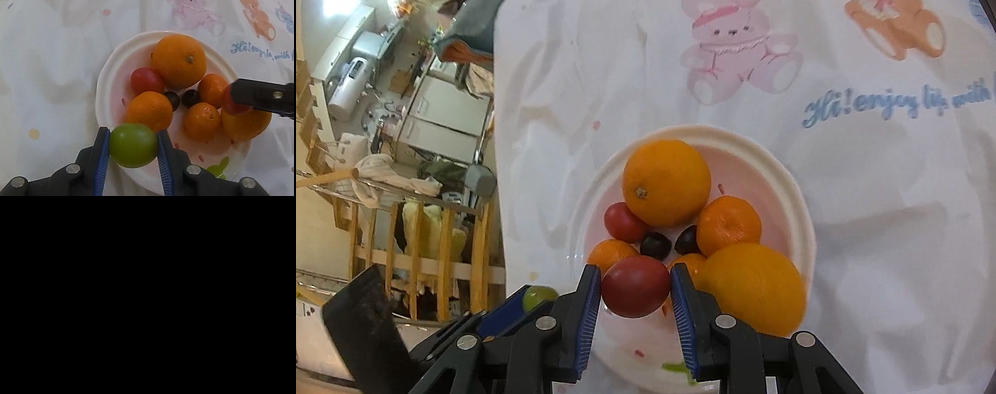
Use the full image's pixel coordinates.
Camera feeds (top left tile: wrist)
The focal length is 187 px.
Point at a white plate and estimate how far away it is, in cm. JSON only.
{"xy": [106, 71], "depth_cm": 18.6}
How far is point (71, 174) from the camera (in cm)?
7.4
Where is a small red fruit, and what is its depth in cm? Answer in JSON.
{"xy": [146, 81], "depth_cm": 19.2}
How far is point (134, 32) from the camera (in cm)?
23.1
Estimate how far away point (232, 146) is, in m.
0.195
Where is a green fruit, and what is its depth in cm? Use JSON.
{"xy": [133, 149], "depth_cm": 10.9}
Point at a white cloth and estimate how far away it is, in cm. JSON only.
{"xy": [58, 20], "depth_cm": 21.7}
